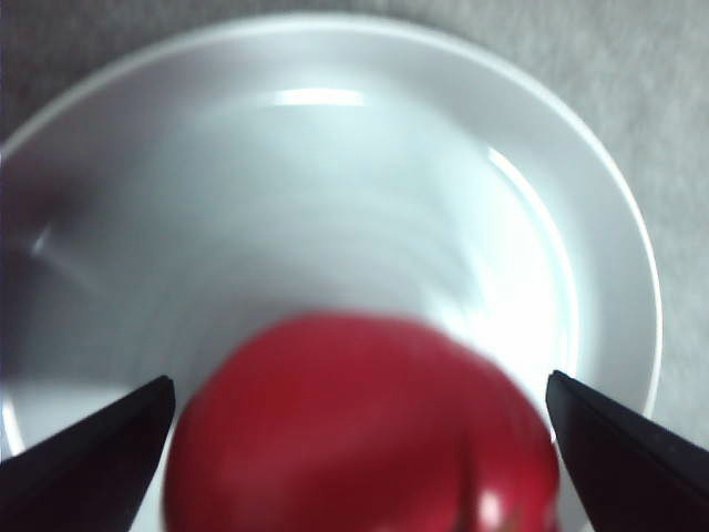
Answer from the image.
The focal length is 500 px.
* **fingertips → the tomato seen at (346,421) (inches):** 0.7
